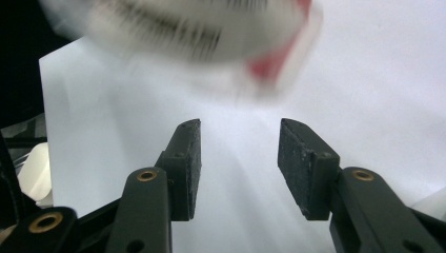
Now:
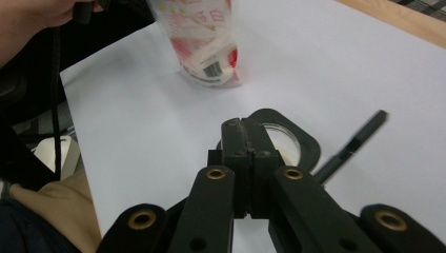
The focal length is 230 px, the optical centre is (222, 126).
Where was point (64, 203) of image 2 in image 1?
out of view
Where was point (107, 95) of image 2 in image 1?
[105, 92]
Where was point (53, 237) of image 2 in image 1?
out of view
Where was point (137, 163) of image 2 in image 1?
hidden
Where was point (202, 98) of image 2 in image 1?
[264, 100]
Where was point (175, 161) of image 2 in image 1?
[225, 221]
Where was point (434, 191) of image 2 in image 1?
out of view
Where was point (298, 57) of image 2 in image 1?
[430, 33]
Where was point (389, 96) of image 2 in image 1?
out of view
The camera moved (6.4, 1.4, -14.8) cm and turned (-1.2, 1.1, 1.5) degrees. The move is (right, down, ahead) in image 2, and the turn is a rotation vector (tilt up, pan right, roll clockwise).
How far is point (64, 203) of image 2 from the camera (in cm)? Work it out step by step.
Same point in image 1: out of view, so can't triangulate
Depth: about 32.5 cm
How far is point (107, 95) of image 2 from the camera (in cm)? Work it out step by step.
Same point in image 1: (105, 92)
Lens distortion: small
Without the rotation = (105, 92) rotated by (1.2, -1.1, -1.5) degrees = (98, 90)
Disparity in x = 98 - 107 = -9 px, too small to triangulate
Depth: about 40.2 cm
